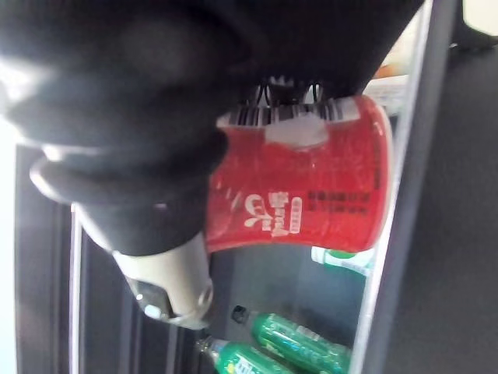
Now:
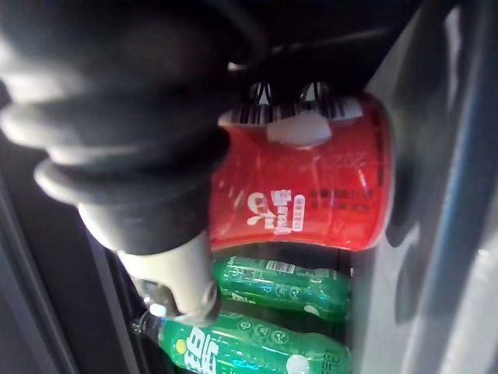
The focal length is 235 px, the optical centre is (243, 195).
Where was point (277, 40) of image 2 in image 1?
on the gripper
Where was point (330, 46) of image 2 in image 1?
on the gripper
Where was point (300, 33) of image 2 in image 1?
on the gripper
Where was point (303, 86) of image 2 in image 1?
on the gripper
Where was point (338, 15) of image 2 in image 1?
on the gripper
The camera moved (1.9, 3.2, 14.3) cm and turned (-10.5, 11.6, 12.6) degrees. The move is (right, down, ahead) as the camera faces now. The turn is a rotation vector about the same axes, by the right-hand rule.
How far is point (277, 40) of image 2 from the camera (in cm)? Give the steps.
Match in image 1: it moves with the camera, so can't triangulate
Depth ≈ 6.9 cm
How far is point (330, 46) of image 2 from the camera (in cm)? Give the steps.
Match in image 1: it moves with the camera, so can't triangulate
Depth ≈ 7.1 cm
